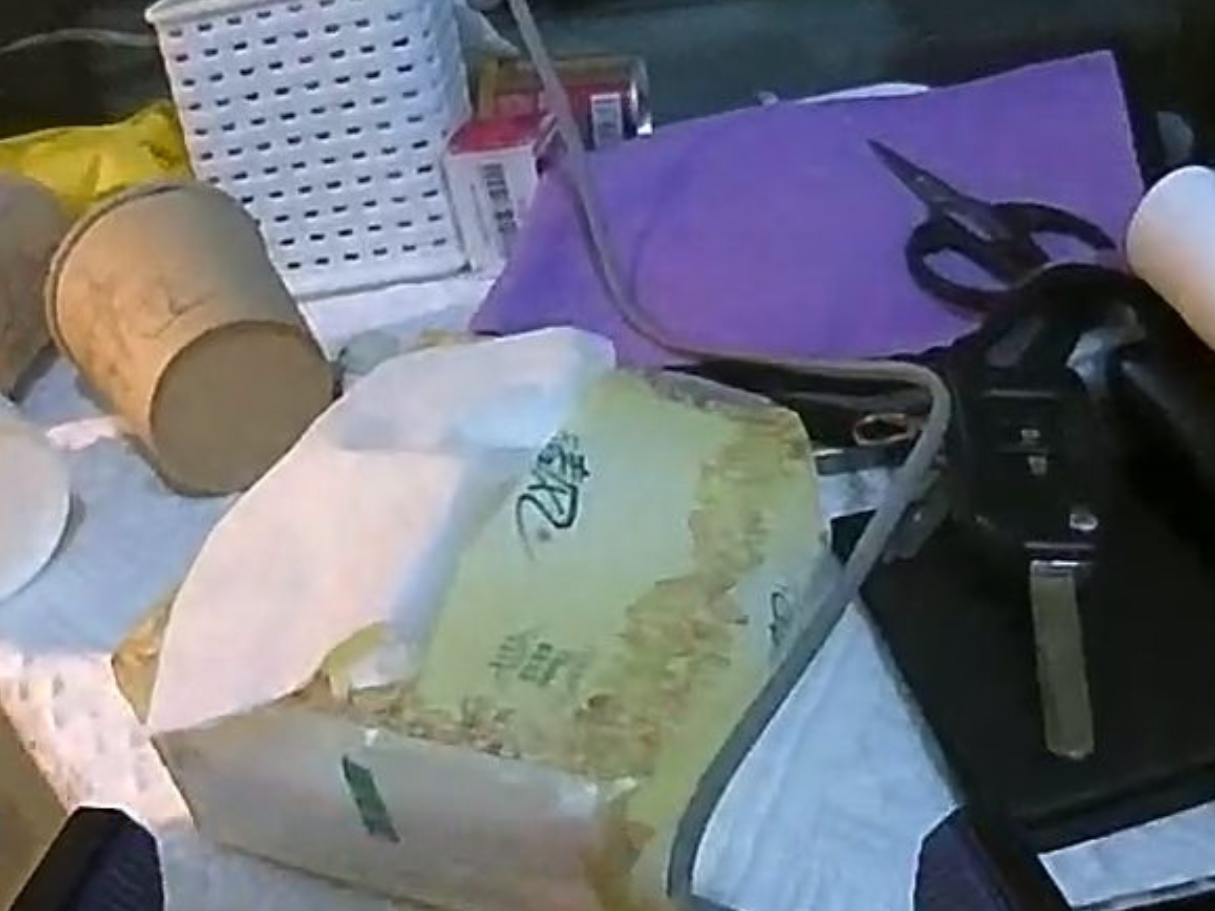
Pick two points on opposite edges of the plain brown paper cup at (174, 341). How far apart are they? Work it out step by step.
True span ~ 6.0 cm
Edge pixels: (99, 396), (276, 268)
Apparent span = sqrt((276 - 99)**2 + (396 - 268)**2) = 218 px
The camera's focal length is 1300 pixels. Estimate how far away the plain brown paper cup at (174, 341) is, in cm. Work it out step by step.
Distance from the camera = focal length * true span / apparent span = 1300 * 6.0 / 218 = 35.8 cm
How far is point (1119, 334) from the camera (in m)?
0.296
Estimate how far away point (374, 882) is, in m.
0.222
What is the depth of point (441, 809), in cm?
20.3
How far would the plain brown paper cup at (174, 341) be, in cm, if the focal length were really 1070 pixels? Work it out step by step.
Distance from the camera = focal length * true span / apparent span = 1070 * 6.0 / 218 = 29.4 cm
